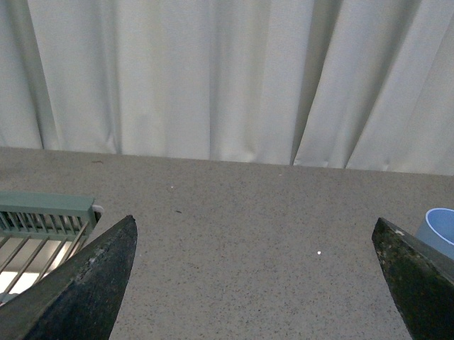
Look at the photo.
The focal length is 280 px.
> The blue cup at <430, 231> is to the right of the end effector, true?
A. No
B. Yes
B
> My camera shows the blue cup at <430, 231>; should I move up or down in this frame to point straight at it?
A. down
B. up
A
